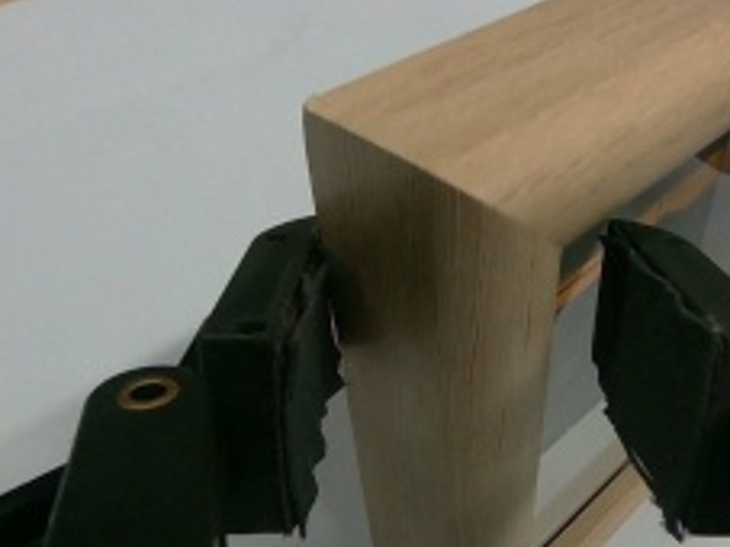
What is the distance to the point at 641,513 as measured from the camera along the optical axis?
17.6cm

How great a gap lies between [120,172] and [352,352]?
0.157 m

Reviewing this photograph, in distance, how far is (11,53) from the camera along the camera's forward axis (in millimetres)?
262

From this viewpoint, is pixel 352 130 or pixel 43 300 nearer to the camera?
pixel 352 130

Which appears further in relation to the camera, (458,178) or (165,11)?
(165,11)

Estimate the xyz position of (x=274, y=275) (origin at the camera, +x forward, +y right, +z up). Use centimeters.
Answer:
(8.6, -1.1, 0.0)

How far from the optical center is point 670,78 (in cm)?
8.2

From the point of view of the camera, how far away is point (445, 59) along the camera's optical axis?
0.289ft

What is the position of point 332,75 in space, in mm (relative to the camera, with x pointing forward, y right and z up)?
(271, -12, 77)

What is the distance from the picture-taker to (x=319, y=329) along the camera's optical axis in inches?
3.50

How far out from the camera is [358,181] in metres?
0.081

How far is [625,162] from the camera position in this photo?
3.08 inches

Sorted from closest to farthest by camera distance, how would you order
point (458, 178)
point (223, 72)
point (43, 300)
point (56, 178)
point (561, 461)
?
point (458, 178) < point (561, 461) < point (43, 300) < point (56, 178) < point (223, 72)

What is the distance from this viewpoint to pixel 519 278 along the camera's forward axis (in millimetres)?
74

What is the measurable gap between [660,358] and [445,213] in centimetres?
2.9

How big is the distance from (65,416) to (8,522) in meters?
0.121

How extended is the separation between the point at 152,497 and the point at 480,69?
2.37 inches

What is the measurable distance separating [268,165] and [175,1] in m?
0.103

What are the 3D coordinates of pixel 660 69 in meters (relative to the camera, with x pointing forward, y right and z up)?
(0.083, 0.036, 0.025)

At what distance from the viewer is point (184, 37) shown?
10.90 inches

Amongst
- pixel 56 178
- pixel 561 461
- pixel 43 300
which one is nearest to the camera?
pixel 561 461

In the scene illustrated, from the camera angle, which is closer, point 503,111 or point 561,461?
point 503,111

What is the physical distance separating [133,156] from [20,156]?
35 mm
